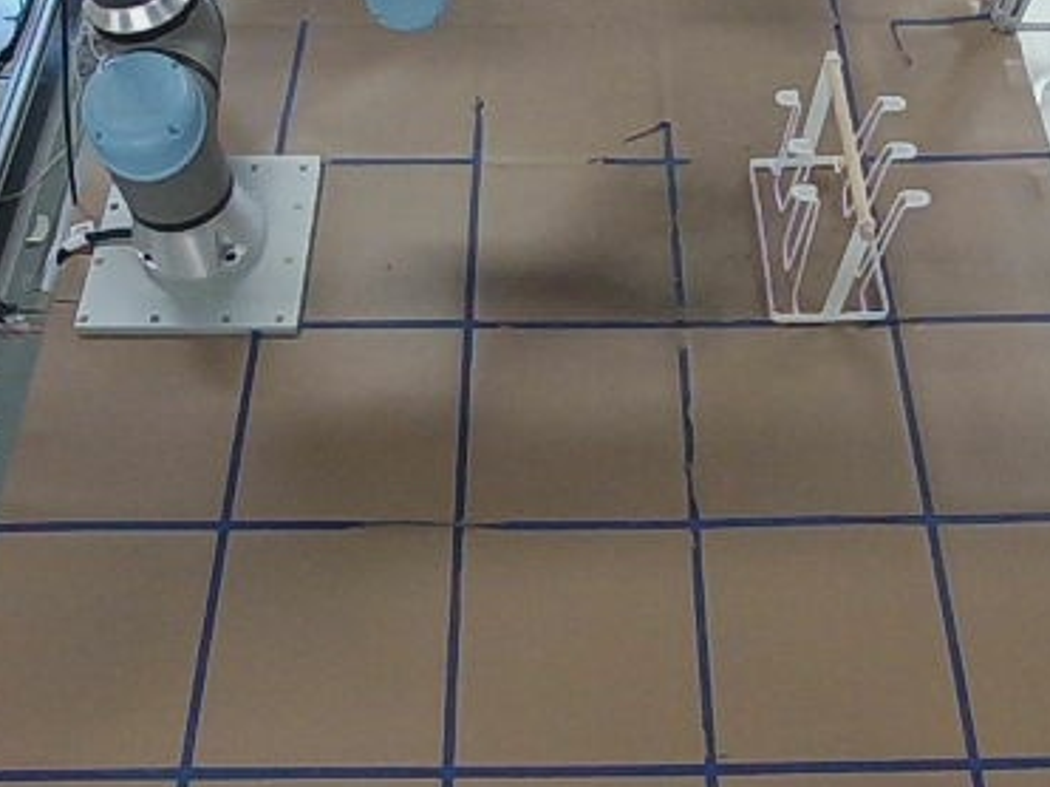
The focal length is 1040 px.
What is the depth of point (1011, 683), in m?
0.978
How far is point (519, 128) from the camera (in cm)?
132.3
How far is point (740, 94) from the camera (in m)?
1.355
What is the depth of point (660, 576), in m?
1.033
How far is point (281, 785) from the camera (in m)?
0.940
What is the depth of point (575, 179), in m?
1.283
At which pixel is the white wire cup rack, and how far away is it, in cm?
(825, 227), 122.7 cm
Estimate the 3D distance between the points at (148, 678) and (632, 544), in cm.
48.1
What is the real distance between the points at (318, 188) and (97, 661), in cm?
58.8
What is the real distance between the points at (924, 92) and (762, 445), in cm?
56.5
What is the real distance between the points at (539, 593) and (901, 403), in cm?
44.0
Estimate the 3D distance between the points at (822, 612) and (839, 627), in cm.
2.0
